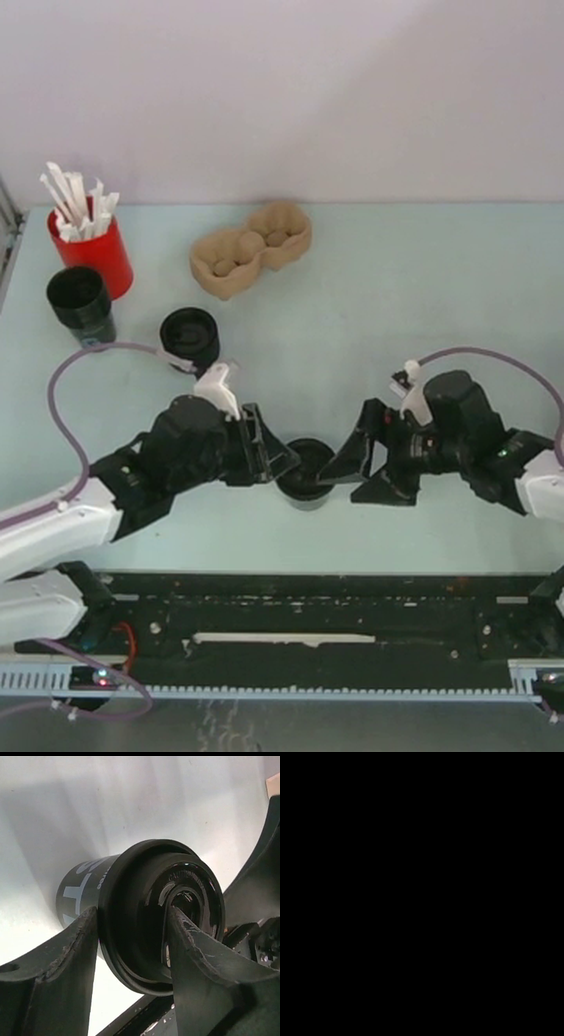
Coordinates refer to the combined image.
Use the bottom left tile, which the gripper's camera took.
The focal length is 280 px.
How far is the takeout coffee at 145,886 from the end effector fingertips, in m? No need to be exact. It's 0.02 m.
